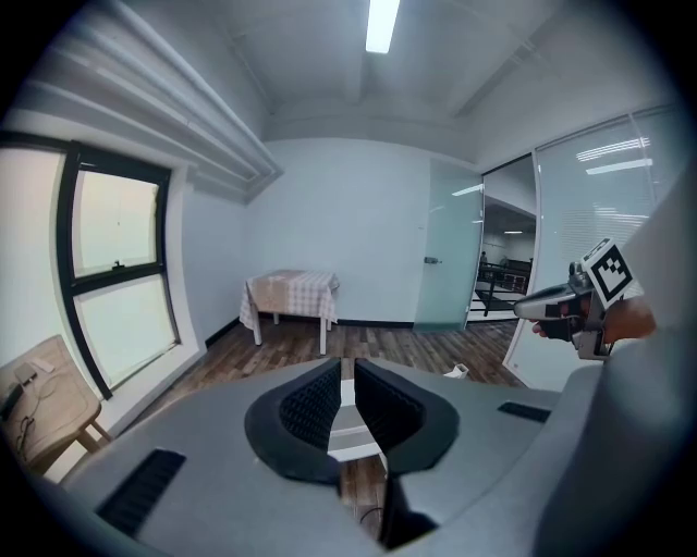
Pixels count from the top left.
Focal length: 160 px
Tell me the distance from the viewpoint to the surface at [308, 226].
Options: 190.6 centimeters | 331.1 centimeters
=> 190.6 centimeters
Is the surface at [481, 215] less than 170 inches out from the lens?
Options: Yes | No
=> Yes
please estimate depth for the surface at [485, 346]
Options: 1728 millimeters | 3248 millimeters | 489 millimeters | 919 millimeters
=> 1728 millimeters
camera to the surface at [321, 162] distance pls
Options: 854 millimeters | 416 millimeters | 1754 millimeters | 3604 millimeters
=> 1754 millimeters
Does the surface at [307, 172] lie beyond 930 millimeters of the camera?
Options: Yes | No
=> Yes
